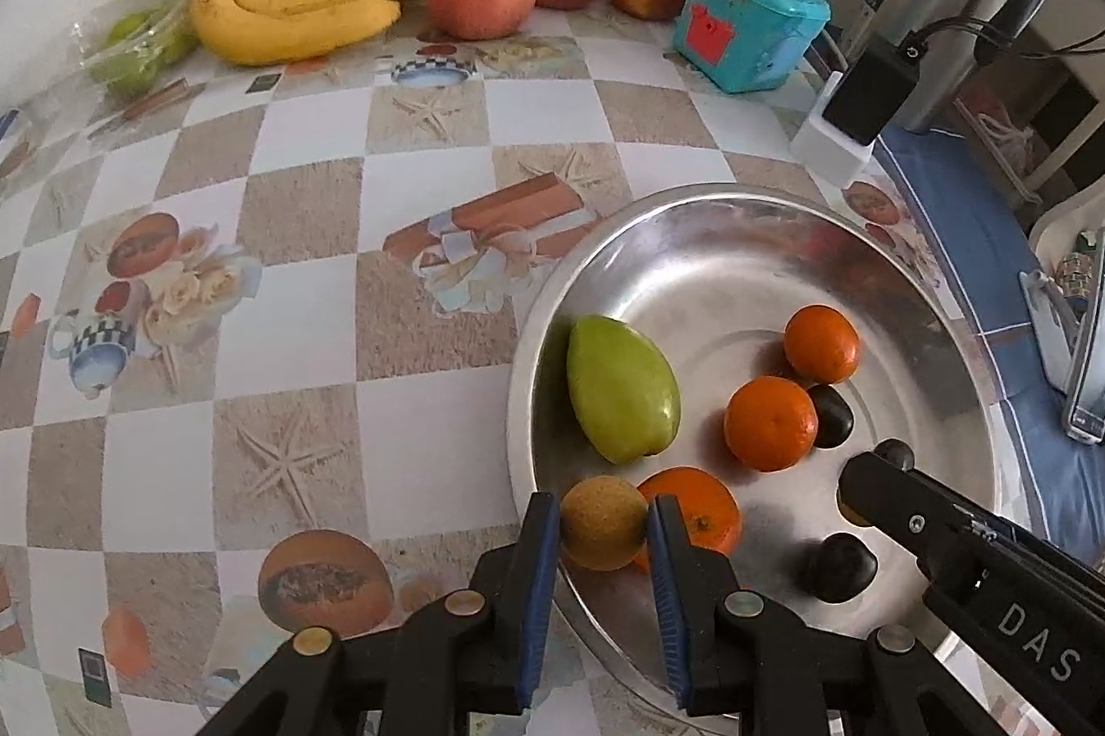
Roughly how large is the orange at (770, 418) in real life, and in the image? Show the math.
Physical size ≈ 3.6 cm
Edges: (770, 376), (770, 471)
Size in pixels = 471 - 376 = 95 px
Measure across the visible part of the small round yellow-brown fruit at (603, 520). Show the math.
Physical size ≈ 2.5 cm
Edges: (603, 475), (603, 570)
Size in pixels = 570 - 475 = 95 px
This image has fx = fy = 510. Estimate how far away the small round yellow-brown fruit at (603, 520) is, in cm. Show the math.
Depth = focal length * physical size / size in pixels = 510 * 2.5 / 95 = 13.4 cm
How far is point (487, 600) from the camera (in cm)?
8.4
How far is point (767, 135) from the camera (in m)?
0.29
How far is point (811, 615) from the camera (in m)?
0.18
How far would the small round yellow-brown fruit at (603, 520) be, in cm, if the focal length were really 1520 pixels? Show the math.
Depth = focal length * physical size / size in pixels = 1520 * 2.5 / 95 = 40.0 cm
